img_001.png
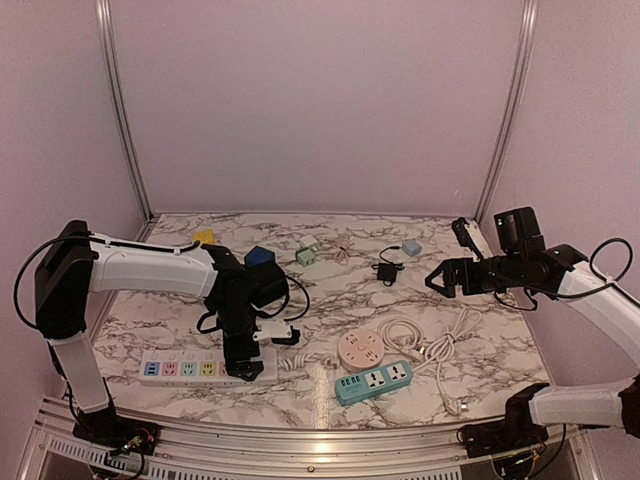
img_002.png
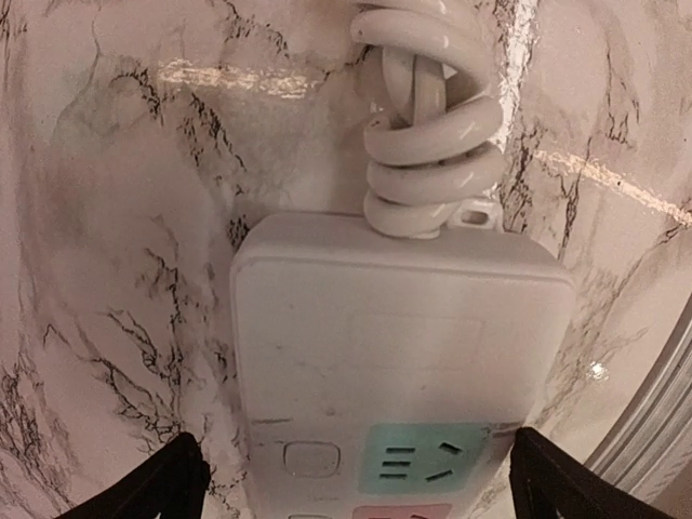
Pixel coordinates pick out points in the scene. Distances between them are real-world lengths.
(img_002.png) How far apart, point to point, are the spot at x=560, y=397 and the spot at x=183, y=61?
Around 17 cm, point to point.
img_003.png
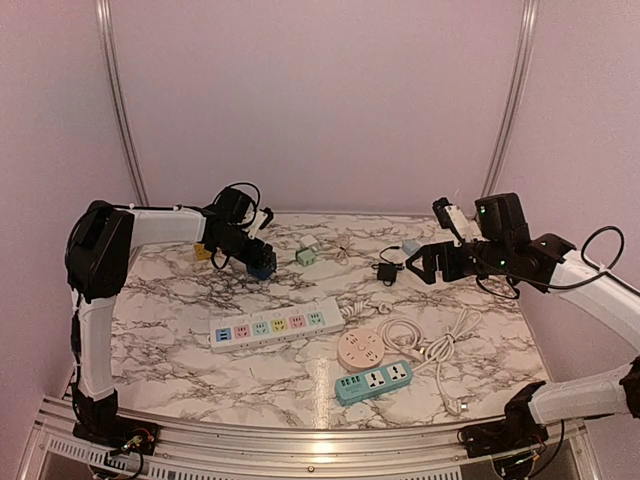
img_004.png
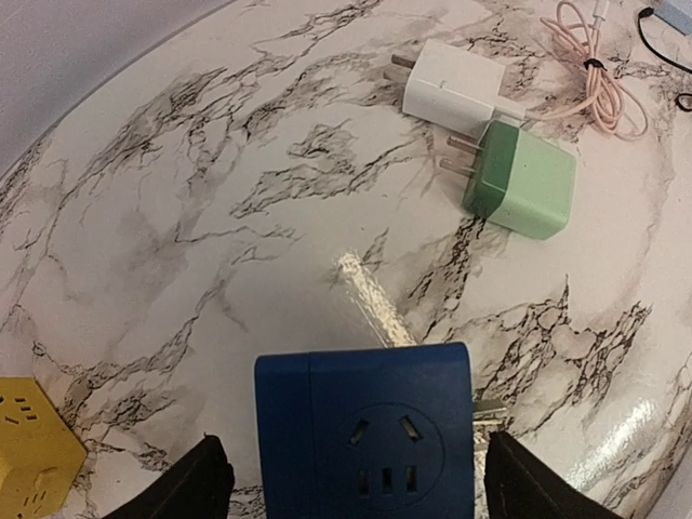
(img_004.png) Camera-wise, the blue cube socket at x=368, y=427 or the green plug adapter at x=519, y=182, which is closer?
The blue cube socket is closer to the camera.
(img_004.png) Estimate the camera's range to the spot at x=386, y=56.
It's 19 cm away.
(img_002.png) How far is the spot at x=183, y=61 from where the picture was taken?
Close to 8 cm.
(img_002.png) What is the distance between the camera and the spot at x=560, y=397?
Close to 13 cm.
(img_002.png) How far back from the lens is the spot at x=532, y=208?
The camera is 9 cm from the spot at x=532, y=208.
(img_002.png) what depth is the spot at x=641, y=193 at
The camera is 9 cm from the spot at x=641, y=193.
